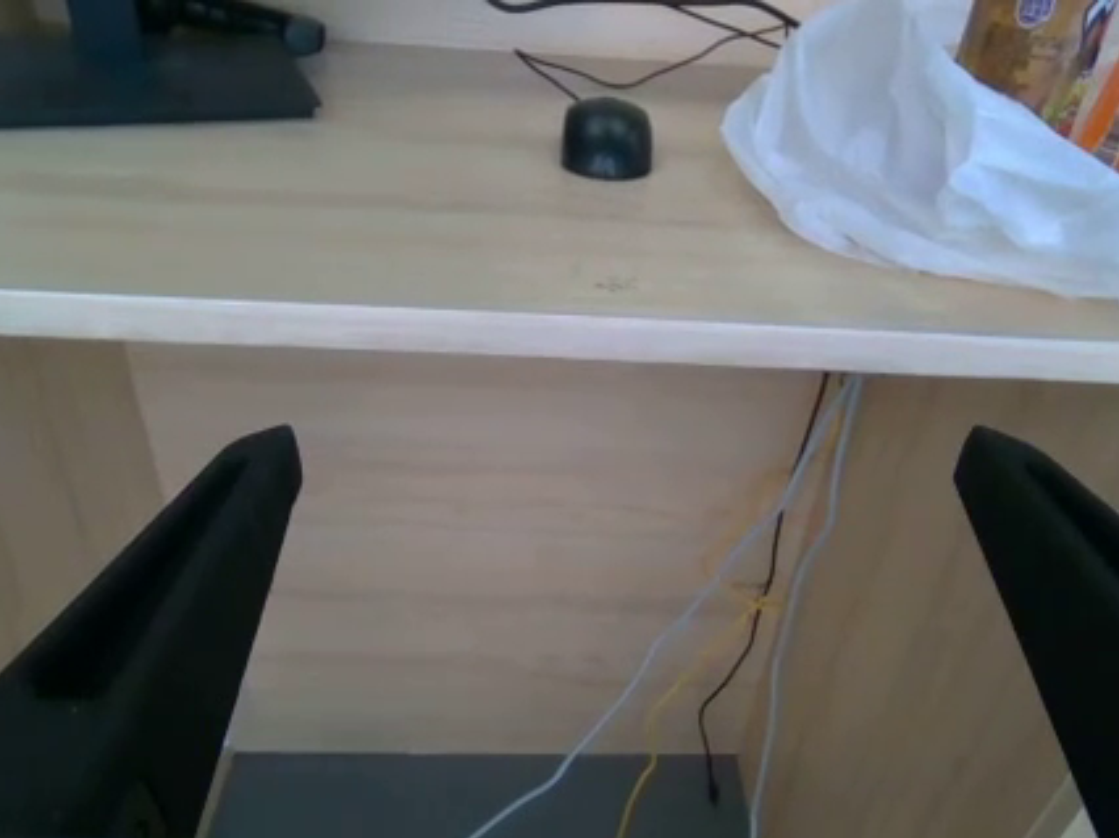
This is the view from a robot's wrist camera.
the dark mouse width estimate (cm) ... 5
